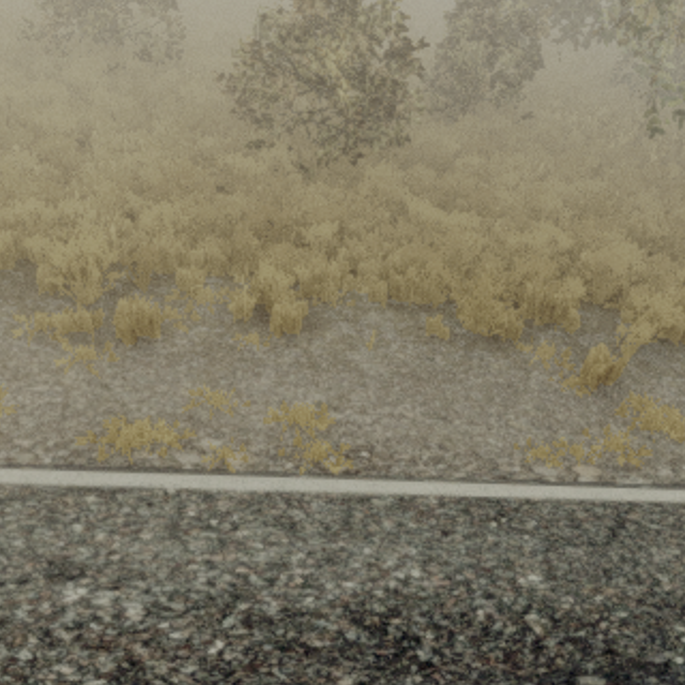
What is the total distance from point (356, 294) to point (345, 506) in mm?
3796

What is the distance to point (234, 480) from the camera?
4.95 m

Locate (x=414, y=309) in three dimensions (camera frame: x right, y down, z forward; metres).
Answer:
(0.85, -0.35, 8.01)

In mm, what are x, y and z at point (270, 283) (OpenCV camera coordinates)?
(-743, -583, 7331)

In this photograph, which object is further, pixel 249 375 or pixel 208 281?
pixel 208 281

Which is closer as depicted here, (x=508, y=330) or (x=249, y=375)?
(x=249, y=375)

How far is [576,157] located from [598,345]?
263 inches

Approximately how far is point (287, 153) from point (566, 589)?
8.65m

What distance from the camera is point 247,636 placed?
3.76m

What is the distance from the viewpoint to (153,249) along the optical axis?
7.41 m

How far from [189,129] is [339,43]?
3360mm

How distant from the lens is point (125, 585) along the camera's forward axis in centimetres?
398

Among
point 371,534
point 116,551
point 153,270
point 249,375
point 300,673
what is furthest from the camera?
point 153,270

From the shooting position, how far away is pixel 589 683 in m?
3.73

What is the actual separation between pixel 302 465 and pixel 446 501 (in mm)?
1159

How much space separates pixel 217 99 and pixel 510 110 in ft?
21.0

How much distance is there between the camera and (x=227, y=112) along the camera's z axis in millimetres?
12998

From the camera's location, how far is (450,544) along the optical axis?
15.1 feet

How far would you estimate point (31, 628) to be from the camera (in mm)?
3658

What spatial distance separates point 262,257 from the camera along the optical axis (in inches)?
319

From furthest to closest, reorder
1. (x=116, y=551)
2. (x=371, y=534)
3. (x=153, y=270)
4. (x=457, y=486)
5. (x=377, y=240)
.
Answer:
1. (x=377, y=240)
2. (x=153, y=270)
3. (x=457, y=486)
4. (x=371, y=534)
5. (x=116, y=551)

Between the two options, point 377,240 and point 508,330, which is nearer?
point 508,330

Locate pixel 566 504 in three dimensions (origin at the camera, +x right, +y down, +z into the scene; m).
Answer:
(1.74, 1.27, 5.16)
